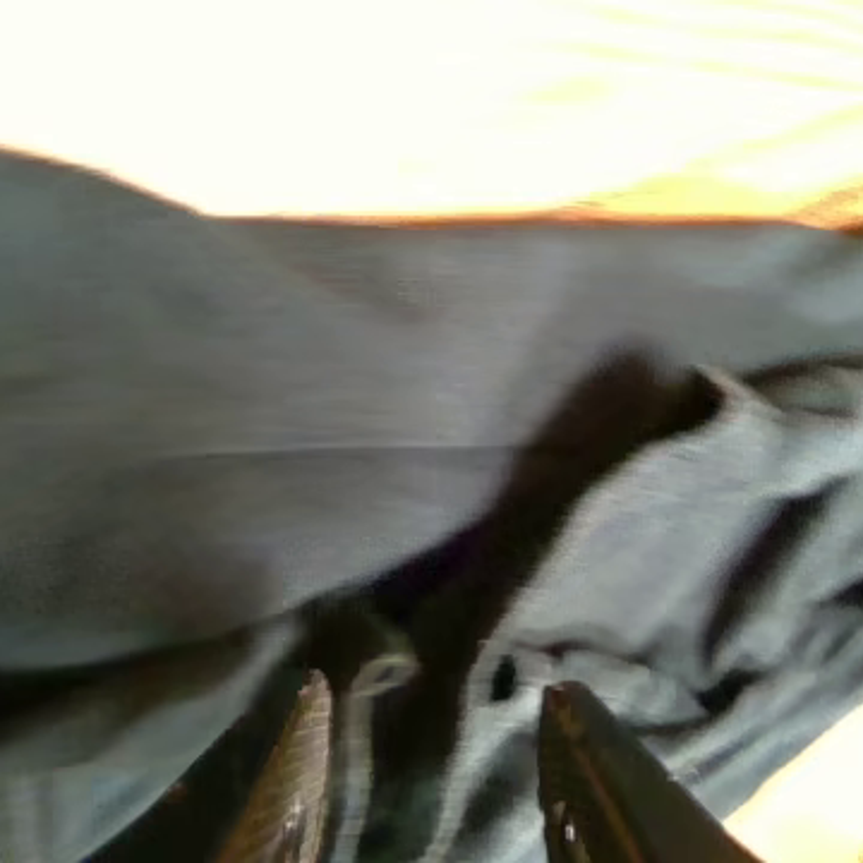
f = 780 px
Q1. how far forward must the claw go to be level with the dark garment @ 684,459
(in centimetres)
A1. 8.0cm

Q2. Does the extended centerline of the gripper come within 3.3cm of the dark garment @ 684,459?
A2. no

